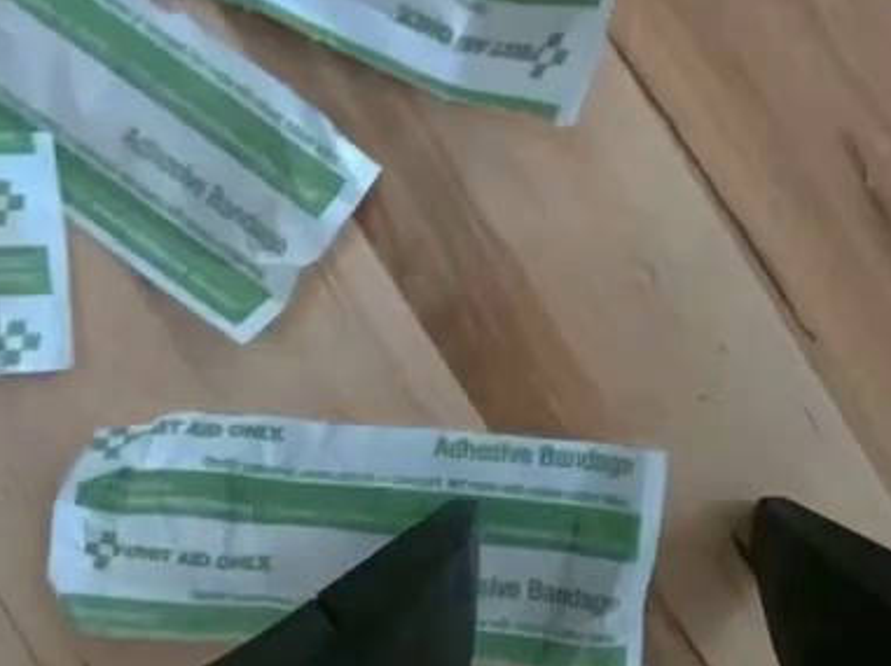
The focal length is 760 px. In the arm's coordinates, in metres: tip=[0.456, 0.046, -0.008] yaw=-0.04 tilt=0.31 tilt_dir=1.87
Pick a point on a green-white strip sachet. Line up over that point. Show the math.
Green-white strip sachet: at (223, 510)
Going straight down, the gripper lands at: (630, 524)
Gap right in the image ~ -0.059 m
Gap up in the image ~ 0.002 m
Image right, in the arm's axes = (cos(yaw), sin(yaw)) = (cos(-0.04), sin(-0.04)) = (0.999, -0.040)
Image up, in the arm's axes = (-sin(yaw), cos(yaw)) = (0.040, 0.999)
Move = gap right * image right + gap up * image up = -0.059 * (0.999, -0.040) + 0.002 * (0.040, 0.999) = (-0.059, 0.004) m
New position = tip + move = (0.456, 0.046) + (-0.059, 0.004) = (0.397, 0.050) m
Length of the move = sqrt((-0.059)**2 + 0.004**2) = 0.059 m
Lined up before moving (within 0.02 m)? 0.059 >= 0.02, so no
